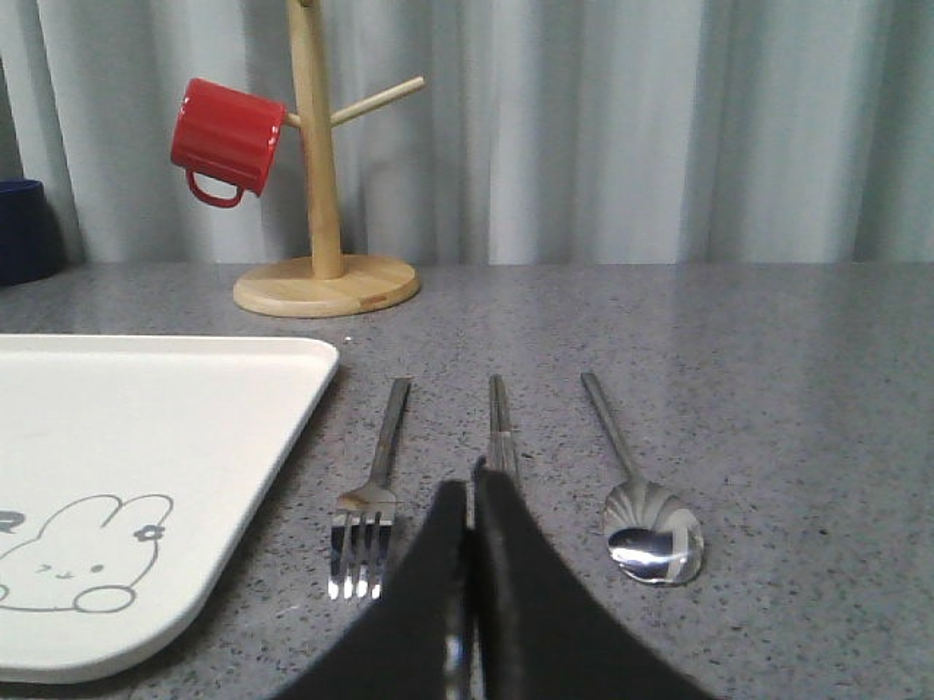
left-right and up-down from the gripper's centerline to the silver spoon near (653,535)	right: 6.7 cm; down: 9.5 cm
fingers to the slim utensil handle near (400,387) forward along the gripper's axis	27.6 cm
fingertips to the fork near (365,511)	16.5 cm
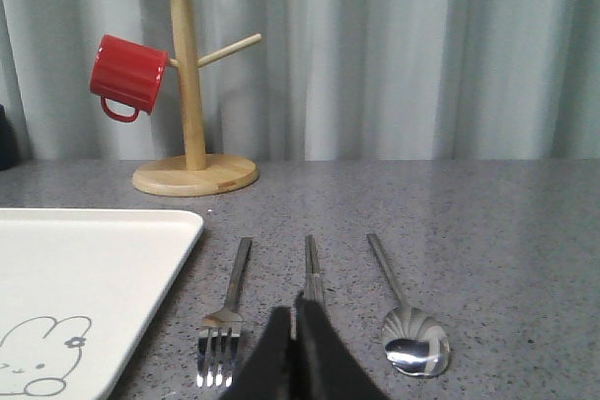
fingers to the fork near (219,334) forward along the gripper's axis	12.7 cm
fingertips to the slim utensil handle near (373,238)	31.2 cm
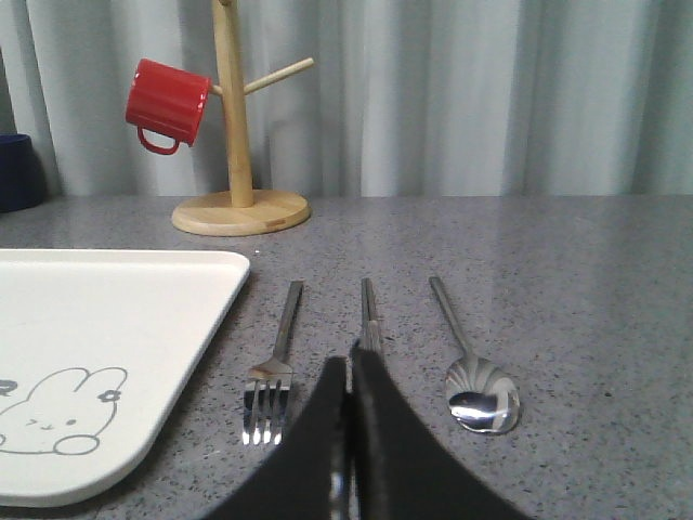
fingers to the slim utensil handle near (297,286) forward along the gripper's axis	28.0 cm
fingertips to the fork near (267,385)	16.2 cm
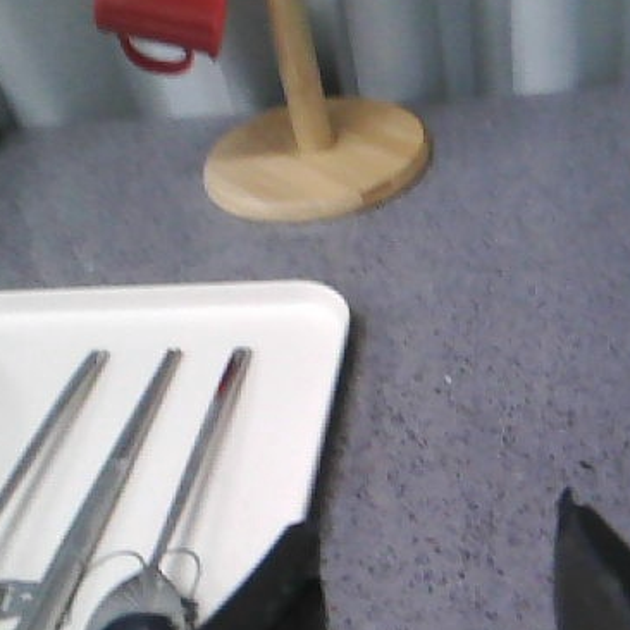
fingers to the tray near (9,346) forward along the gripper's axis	31.3 cm
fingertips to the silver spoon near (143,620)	21.6 cm
